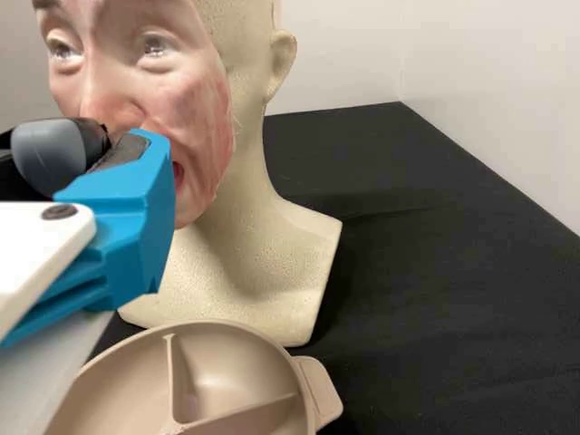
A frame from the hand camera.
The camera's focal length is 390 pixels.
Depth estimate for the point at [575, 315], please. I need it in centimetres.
35.9 centimetres
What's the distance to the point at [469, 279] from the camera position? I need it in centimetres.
41.5 centimetres
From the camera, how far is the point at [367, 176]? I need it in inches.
26.1 inches
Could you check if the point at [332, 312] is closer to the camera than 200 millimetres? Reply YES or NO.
NO
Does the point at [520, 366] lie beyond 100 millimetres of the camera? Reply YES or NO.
YES
